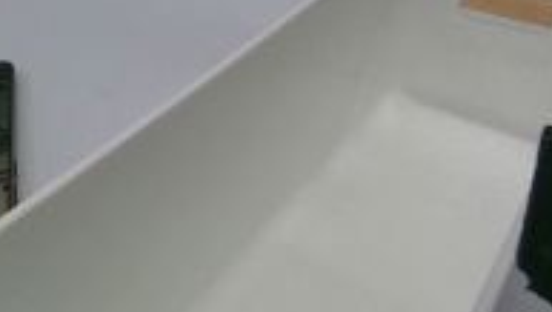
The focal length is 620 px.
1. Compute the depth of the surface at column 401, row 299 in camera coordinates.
24.6cm.
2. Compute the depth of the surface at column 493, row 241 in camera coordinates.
27.2cm.
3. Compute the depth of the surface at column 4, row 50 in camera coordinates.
38.3cm.
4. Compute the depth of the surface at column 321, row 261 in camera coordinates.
25.6cm.
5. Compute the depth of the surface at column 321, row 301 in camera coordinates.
24.2cm.
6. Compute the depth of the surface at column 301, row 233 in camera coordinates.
26.8cm.
